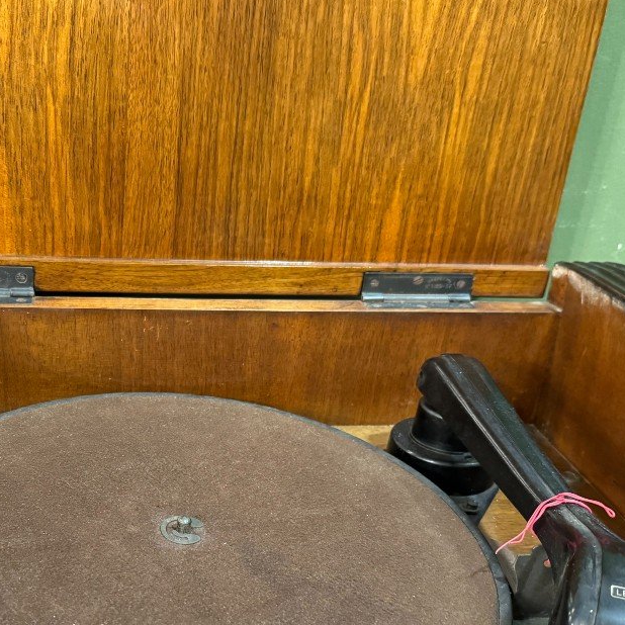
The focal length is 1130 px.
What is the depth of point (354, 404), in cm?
72.2
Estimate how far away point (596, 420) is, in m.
0.681
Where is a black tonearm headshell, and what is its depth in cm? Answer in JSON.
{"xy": [569, 535], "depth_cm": 48.6}
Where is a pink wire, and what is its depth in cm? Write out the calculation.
Pixel: (551, 505)
Edges: (497, 547), (596, 499)
Apparent size = √((596 - 497)² + (547 - 499)²) = 110 px
Physical size ≈ 5.0 cm
Distance = focal length · physical size / apparent size = 1130 · 5.0 / 110 = 51.4 cm
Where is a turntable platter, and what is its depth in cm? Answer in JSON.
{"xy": [180, 603], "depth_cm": 49.5}
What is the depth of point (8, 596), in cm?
49.2
